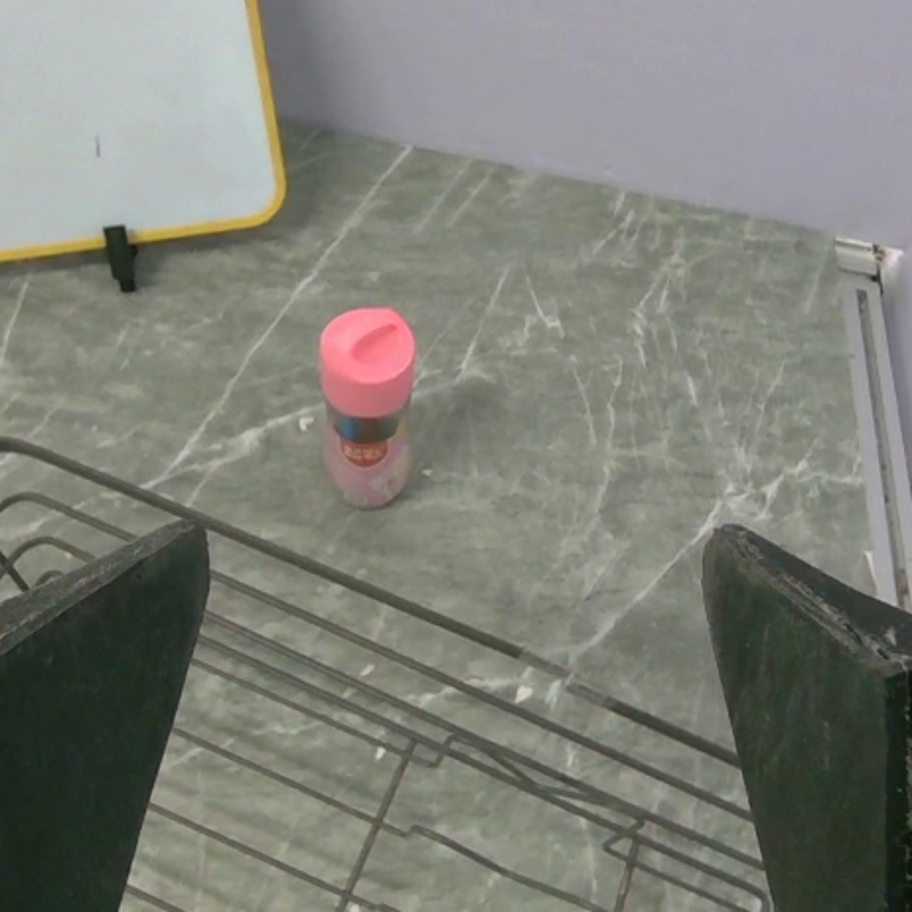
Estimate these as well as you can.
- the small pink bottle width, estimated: 0.036 m
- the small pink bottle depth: 0.369 m
